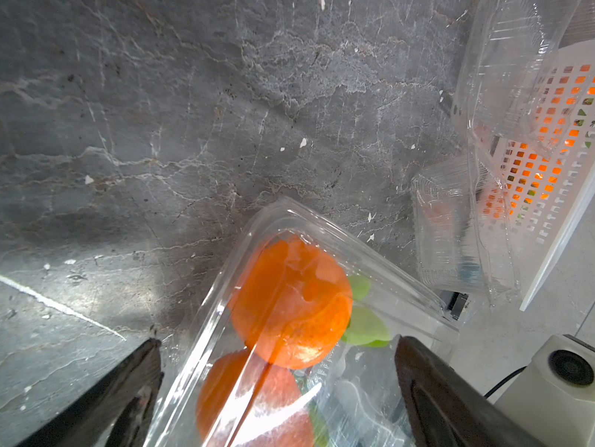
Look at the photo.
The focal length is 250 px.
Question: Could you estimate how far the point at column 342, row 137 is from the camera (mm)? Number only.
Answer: 177

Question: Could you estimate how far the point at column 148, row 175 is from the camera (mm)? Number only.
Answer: 107

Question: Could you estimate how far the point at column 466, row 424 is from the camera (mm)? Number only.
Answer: 68

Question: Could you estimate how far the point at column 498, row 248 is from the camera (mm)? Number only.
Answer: 394

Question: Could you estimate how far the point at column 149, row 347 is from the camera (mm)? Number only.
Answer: 84

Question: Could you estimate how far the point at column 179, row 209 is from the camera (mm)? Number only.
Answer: 122

